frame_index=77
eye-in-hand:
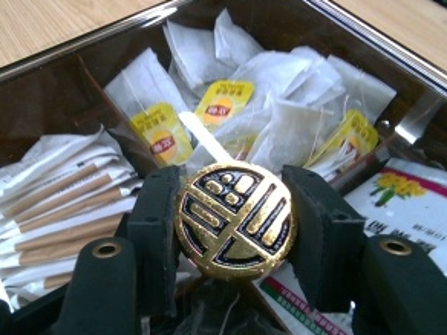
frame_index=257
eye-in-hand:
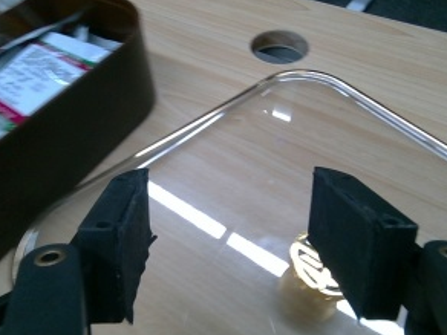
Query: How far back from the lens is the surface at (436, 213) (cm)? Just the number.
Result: 19
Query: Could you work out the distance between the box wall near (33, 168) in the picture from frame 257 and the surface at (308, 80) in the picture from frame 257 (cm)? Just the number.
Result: 20
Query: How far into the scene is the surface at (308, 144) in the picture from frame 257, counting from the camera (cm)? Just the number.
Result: 23
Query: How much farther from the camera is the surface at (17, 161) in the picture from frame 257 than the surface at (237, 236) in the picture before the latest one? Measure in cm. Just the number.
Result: 7
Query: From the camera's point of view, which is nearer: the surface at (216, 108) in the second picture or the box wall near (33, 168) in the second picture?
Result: box wall near (33, 168) in the second picture
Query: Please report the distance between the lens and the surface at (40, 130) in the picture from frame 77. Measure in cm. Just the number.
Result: 18
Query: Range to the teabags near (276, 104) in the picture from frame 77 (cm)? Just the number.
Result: 15
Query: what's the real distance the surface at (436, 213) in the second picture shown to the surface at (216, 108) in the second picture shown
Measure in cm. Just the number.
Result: 15
